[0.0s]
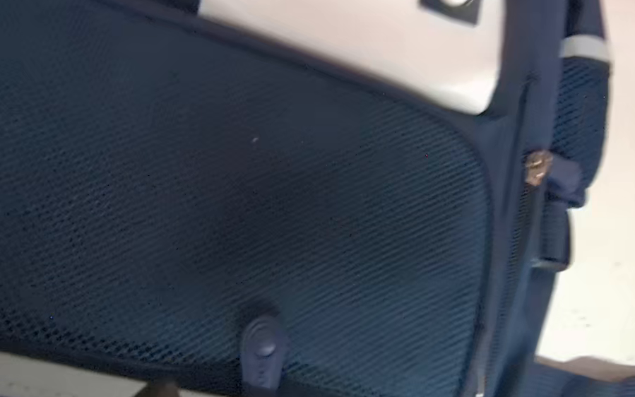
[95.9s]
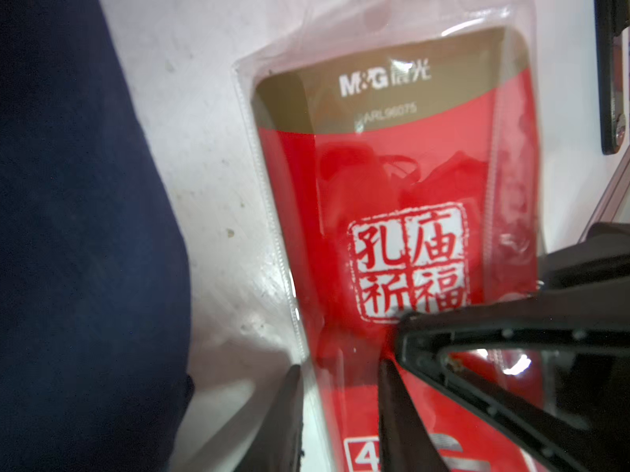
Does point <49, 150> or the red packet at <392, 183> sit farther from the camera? the red packet at <392, 183>
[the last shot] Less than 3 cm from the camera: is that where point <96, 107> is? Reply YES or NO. NO
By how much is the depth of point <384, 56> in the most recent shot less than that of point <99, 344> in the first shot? 7.6 cm
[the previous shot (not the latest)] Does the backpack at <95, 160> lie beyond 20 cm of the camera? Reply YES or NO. NO
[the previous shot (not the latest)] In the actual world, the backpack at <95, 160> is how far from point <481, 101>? approx. 13.4 cm
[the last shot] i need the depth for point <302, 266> approx. 9.2 cm
